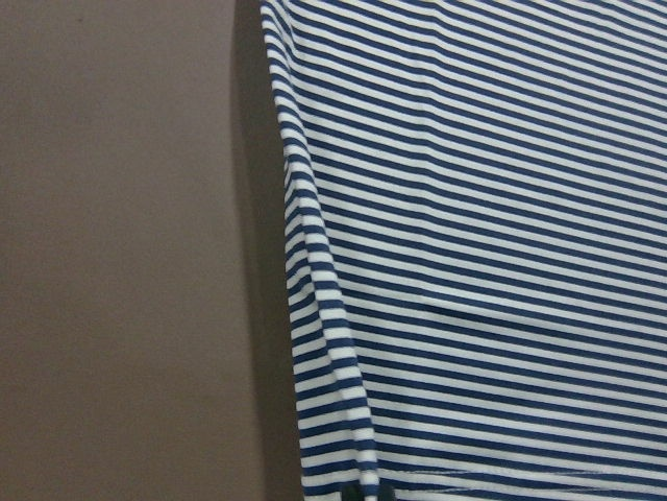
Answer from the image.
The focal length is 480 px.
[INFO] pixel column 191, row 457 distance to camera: 175 mm
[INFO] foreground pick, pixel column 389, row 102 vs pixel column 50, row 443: Pixel column 50, row 443
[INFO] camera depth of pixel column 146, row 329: 176 mm
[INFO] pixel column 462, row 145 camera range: 223 mm
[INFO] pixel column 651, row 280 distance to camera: 238 mm
